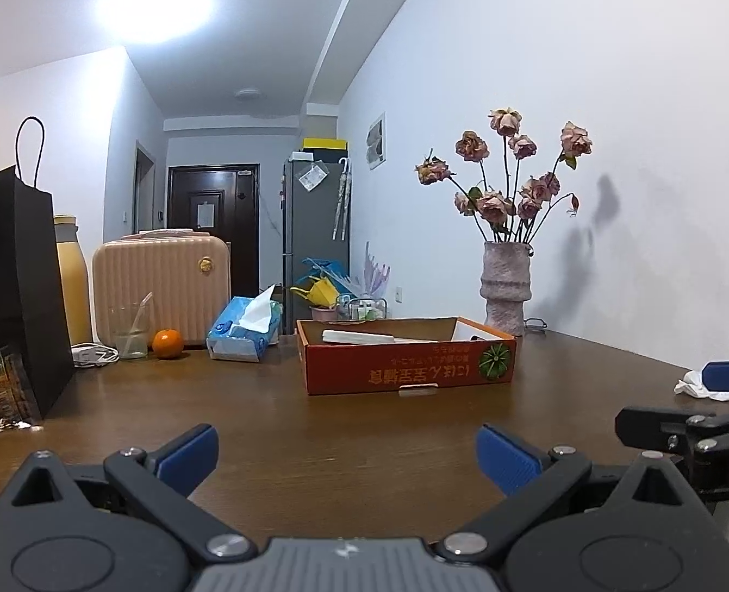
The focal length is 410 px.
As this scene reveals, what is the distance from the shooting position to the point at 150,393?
522 millimetres

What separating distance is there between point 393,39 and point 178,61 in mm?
1958

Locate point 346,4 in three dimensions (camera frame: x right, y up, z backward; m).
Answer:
(-0.098, 1.918, -2.160)

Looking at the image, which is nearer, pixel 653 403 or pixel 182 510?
pixel 182 510

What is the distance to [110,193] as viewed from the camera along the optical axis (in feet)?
8.64

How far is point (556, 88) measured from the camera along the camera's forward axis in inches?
39.69

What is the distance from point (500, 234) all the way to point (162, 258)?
0.82 m

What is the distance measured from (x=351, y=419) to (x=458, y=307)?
1.31m

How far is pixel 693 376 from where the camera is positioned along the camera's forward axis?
21.24 inches

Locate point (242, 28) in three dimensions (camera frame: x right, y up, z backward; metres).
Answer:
(-0.909, 2.093, -2.545)

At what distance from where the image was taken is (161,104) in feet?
12.52

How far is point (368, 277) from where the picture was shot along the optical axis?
3.00m

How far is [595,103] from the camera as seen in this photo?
0.87m

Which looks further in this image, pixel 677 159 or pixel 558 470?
pixel 677 159

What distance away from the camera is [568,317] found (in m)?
1.05

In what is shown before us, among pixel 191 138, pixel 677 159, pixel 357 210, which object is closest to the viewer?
pixel 677 159

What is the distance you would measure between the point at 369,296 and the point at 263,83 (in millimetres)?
2525

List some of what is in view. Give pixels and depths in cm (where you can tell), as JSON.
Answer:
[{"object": "red cardboard box", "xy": [407, 364], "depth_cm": 56.7}, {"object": "tissue pack", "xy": [245, 333], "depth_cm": 69.5}, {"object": "brown table", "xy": [269, 427], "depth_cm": 43.8}, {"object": "glass", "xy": [131, 330]}, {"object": "pink case", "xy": [160, 285], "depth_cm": 76.8}]
